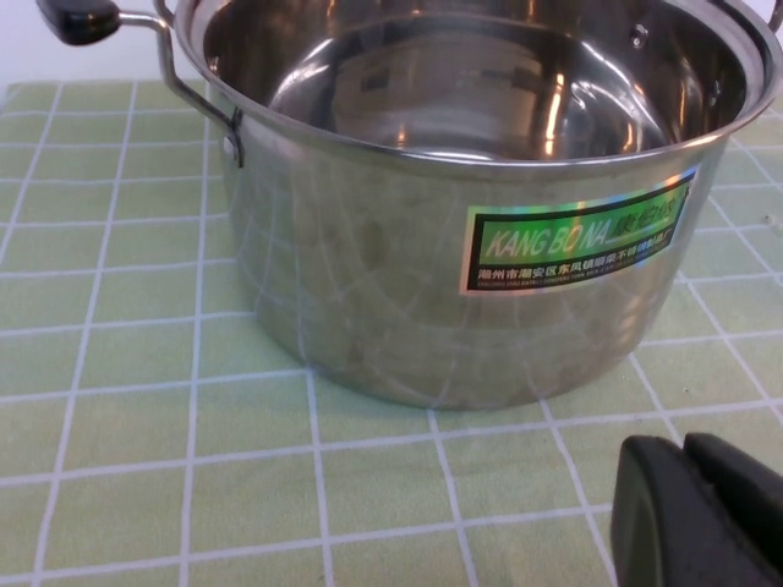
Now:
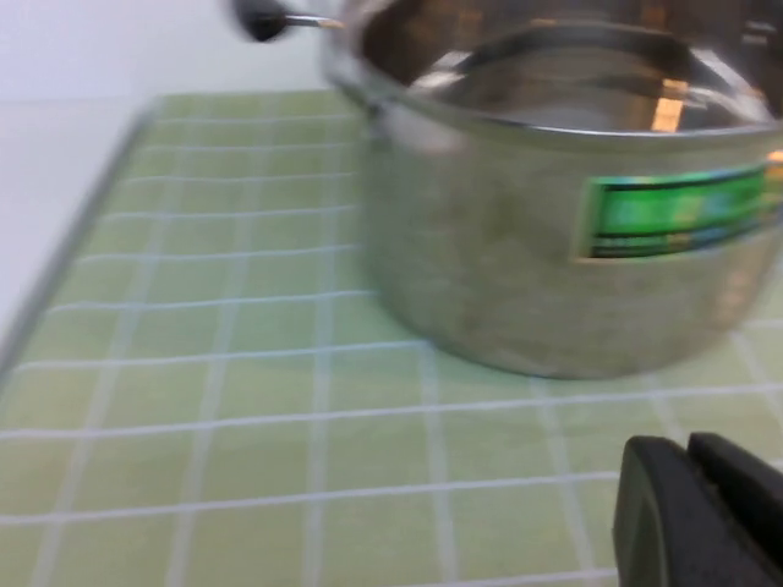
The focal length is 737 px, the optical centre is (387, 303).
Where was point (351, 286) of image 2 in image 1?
[228, 307]
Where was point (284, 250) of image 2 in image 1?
[154, 264]
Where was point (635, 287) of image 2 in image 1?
[526, 319]
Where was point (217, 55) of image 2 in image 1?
hidden
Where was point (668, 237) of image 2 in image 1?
[554, 268]
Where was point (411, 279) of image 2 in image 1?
[290, 305]
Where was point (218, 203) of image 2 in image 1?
[80, 210]
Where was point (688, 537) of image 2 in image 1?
on the gripper
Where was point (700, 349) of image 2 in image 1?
[593, 375]
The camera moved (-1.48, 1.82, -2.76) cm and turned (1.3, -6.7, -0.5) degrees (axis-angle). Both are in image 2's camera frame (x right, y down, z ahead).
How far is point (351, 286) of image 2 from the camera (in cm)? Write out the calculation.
In image 1: (228, 307)
Lens distortion: small
Corrected for the turn = (228, 307) rotated by (-1.3, 6.7, 0.5) degrees = (316, 323)
Disparity in y = 323 - 286 = 37 px
Pixels from centre = 323 - 303 = 20 px
Depth = (focal length * move down - pixels from centre * move ahead) / disparity = (737 * 1.82 - 20 * (-2.76)) / 37 = (1341.34 - (-55.2)) / 37 = 1396.54 / 37 = 37.7 cm
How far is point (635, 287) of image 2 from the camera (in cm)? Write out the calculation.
In image 1: (526, 319)
Lens distortion: small
Corrected for the turn = (526, 319) rotated by (-1.3, 6.7, 0.5) degrees = (618, 338)
Disparity in y = 338 - 287 = 51 px
Pixels from centre = 338 - 303 = 35 px
Depth = (focal length * move down - pixels from centre * move ahead) / disparity = (737 * 1.82 - 35 * (-2.76)) / 51 = (1341.34 - (-96.6)) / 51 = 1437.94 / 51 = 28.2 cm
